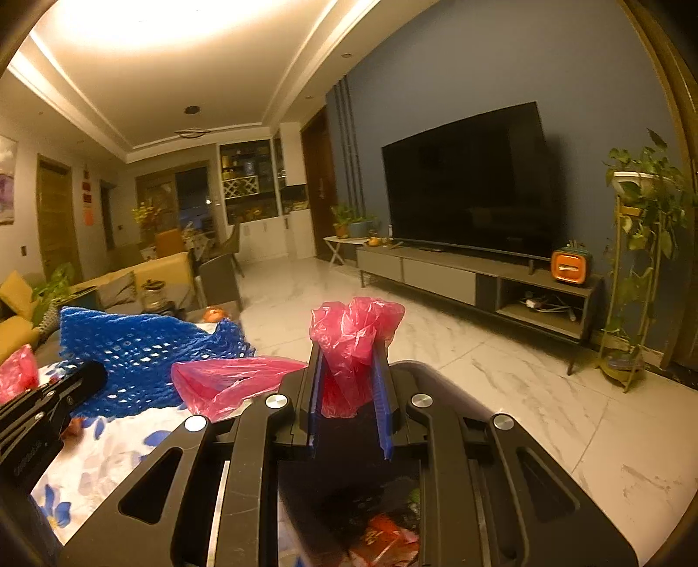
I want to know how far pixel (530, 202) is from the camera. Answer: 113.9 centimetres.
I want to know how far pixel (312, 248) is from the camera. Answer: 470.3 centimetres.
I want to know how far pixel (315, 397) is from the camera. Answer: 8.3 centimetres.
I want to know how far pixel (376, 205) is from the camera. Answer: 276.2 centimetres.
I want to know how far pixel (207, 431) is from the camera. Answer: 6.0 centimetres.
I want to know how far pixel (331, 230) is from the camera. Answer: 397.9 centimetres.
